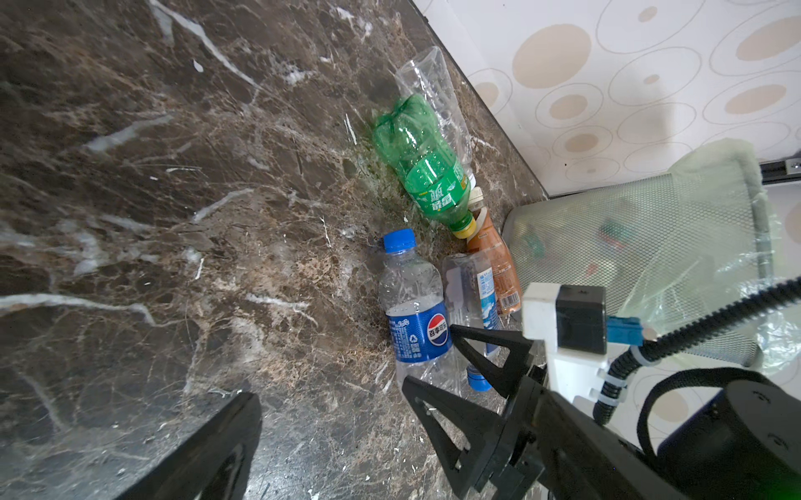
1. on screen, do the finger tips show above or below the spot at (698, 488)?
above
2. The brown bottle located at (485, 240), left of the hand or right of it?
right
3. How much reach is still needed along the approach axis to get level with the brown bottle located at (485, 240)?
27.3cm
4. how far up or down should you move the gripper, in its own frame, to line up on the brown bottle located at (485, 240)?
down by 6.8cm
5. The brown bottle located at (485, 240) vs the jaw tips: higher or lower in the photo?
higher
